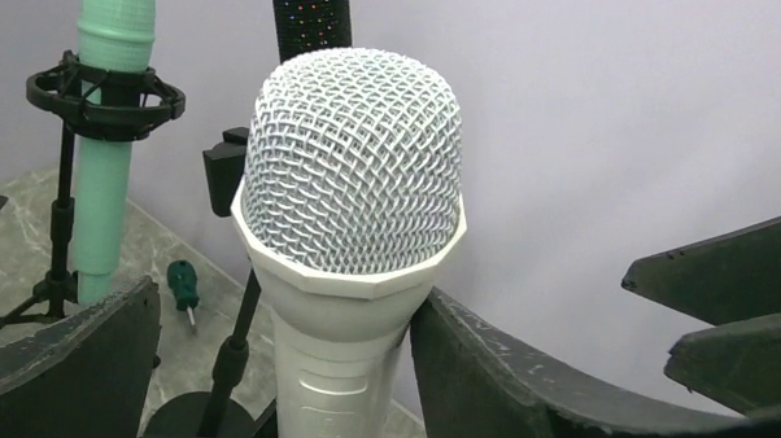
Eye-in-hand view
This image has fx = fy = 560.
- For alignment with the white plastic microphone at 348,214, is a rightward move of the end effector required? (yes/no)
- yes
